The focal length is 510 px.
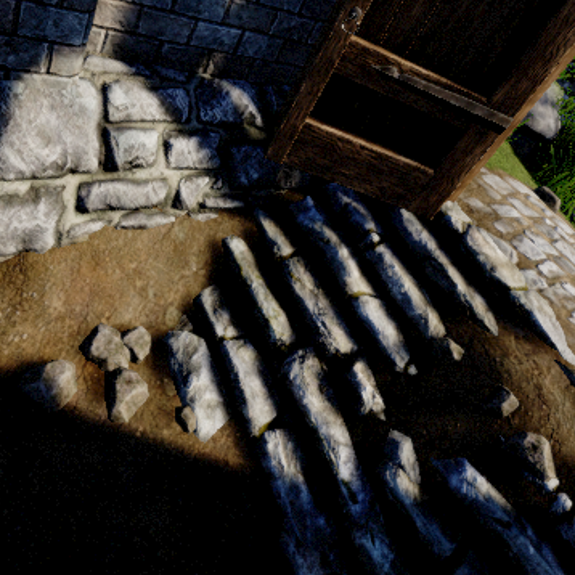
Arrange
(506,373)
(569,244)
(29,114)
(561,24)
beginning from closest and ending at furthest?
(29,114)
(561,24)
(506,373)
(569,244)

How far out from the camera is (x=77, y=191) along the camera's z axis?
9.29 ft

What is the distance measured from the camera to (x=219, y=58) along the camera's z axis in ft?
10.8

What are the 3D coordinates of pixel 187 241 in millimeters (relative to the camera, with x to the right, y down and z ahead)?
(-706, -328, 3538)

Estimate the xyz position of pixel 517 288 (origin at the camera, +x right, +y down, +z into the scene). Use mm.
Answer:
(1646, -24, 3900)

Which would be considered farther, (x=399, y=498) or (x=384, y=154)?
(x=384, y=154)

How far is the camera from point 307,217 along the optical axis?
3.87 metres

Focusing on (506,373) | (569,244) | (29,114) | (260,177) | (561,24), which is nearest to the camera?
(29,114)

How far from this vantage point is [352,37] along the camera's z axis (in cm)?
281

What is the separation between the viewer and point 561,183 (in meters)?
6.72

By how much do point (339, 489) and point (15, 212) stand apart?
231cm

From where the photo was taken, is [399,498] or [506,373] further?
[506,373]

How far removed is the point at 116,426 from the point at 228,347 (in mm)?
797

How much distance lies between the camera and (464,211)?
4.51 meters

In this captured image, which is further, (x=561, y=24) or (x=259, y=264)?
(x=259, y=264)

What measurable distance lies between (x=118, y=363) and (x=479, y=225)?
3.12 metres

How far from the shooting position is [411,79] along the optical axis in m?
3.00

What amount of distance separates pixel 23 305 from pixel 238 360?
1.29m

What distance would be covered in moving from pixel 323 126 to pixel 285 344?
1428mm

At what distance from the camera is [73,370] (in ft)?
9.32

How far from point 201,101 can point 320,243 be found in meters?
1.32

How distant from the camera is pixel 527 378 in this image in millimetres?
3322

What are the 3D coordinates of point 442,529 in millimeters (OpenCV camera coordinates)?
(774, 1199, 2939)
